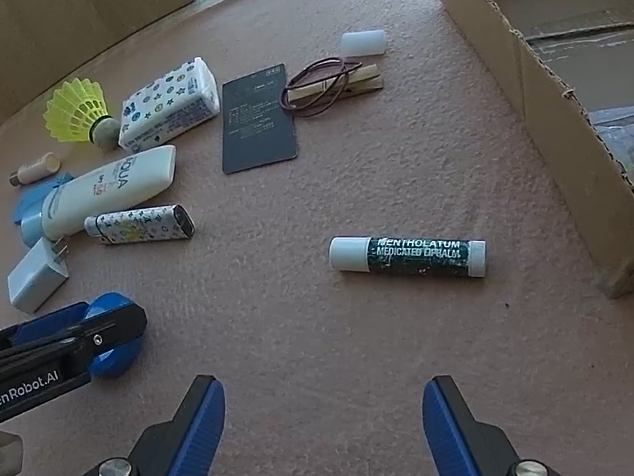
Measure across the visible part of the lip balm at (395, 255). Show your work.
True size ≈ 7.1 cm
Edge pixels: (327, 253), (486, 259)
Apparent size = √((486 - 327)² + (259 - 253)²) = 159 px
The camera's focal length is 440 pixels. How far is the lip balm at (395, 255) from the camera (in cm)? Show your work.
Distance = focal length × true size / apparent size = 440 × 7.1 / 159 = 19.6 cm
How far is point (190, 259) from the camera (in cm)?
24.5
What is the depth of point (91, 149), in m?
0.342
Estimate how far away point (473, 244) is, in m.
0.178
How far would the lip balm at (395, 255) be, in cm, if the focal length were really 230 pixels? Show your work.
Distance = focal length × true size / apparent size = 230 × 7.1 / 159 = 10.3 cm
